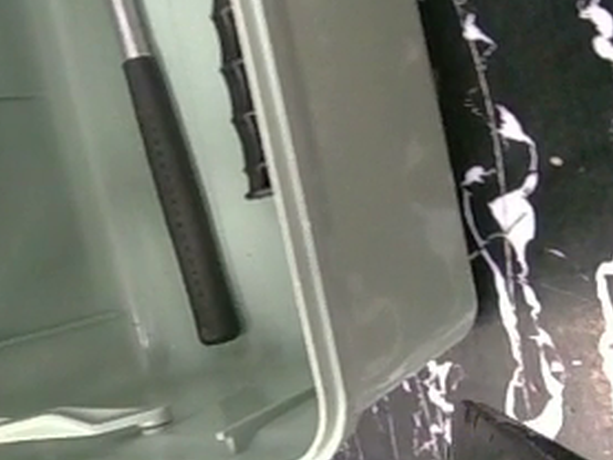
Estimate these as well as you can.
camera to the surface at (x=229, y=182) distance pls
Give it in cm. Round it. 37 cm
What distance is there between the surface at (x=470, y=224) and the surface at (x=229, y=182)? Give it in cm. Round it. 11 cm
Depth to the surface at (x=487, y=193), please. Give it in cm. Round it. 30 cm
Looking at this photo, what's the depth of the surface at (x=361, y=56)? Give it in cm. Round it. 26 cm
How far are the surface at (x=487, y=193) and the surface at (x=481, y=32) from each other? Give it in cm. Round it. 5 cm
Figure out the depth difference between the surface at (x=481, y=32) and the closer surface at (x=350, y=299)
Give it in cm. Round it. 7 cm
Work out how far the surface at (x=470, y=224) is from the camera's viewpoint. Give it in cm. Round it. 31 cm
